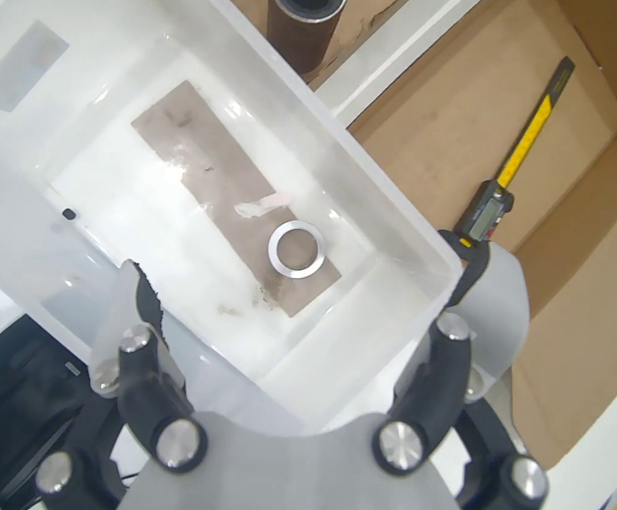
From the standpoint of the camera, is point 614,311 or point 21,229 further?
point 614,311

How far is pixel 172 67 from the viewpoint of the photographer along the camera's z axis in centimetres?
22.4

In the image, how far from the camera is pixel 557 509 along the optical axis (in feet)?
1.226

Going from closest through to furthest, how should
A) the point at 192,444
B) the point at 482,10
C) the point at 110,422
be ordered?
the point at 192,444 → the point at 110,422 → the point at 482,10

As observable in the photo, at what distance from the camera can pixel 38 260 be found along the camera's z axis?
17.1 cm

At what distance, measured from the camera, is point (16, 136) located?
0.622 ft

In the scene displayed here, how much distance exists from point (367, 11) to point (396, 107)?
87 mm

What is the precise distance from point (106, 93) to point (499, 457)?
31.2 centimetres

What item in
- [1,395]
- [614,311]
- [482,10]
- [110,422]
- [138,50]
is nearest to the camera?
[110,422]

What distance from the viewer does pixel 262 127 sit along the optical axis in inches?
9.51

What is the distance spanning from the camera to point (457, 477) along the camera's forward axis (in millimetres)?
331

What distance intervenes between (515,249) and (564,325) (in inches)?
3.22

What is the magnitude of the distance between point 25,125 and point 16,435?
765mm

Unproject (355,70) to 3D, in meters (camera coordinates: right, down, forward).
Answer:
(0.042, -0.162, 0.252)

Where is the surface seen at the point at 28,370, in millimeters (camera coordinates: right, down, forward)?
(-653, 272, 620)

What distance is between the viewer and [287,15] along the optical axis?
0.566 feet

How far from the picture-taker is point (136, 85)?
22.1cm

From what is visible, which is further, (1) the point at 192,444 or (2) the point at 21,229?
(2) the point at 21,229

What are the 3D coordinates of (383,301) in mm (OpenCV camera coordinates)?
(59, 37, 235)

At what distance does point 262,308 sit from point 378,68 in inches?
9.39

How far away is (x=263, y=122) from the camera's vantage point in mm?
238

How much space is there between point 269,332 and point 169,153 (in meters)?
0.178

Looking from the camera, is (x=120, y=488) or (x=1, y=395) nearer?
(x=120, y=488)
